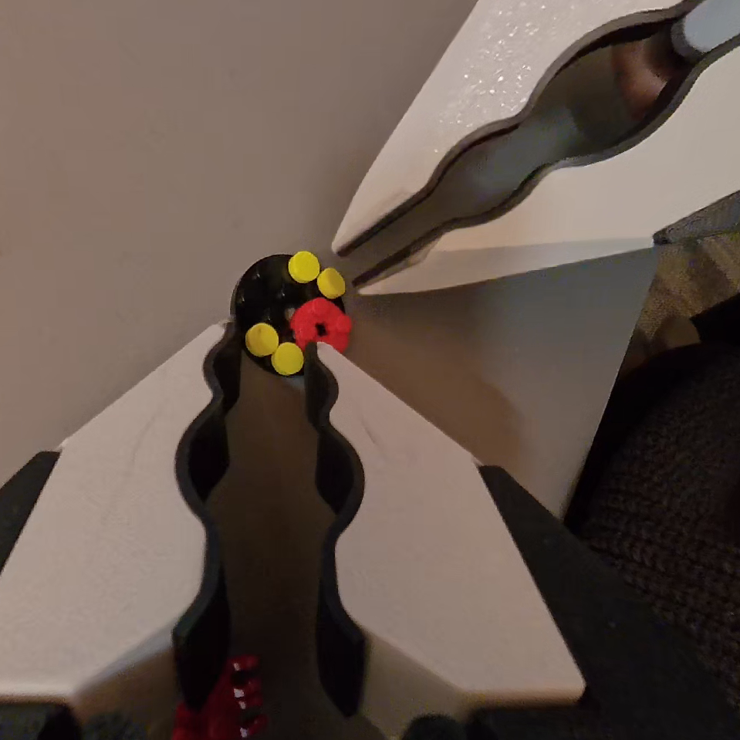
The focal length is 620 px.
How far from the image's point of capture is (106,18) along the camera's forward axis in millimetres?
150

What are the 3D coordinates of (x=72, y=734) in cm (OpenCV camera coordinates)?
(-3.0, 3.7, 5.7)

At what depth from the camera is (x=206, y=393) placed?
0.348ft

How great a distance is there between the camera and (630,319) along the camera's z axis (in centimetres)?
24.4

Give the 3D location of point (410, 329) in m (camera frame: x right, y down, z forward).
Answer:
(0.010, -0.011, 0.185)

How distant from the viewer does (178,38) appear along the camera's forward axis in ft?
0.526

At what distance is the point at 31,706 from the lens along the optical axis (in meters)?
0.057

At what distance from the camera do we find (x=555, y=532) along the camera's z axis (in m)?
0.086

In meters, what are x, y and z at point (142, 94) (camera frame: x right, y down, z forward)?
(-0.057, -0.068, 0.151)

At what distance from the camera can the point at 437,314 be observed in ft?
0.631

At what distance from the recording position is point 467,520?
0.283ft

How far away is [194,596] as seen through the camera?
2.75 inches
